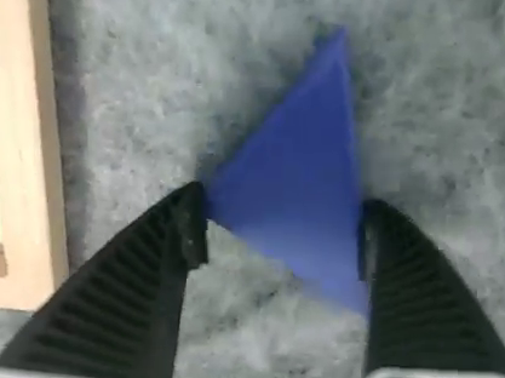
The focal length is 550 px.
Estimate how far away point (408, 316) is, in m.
0.089
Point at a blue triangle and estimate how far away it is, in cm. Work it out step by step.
Location: (286, 195)
Edge pixels: (208, 185), (356, 170)
Apparent size = sqrt((356 - 208)^2 + (185 - 170)^2) = 149 px
Real size ≈ 3.1 cm
Depth = focal length * real size / apparent size = 550 * 3.1 / 149 = 11.4 cm
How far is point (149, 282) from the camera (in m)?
0.096
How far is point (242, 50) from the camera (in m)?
0.105
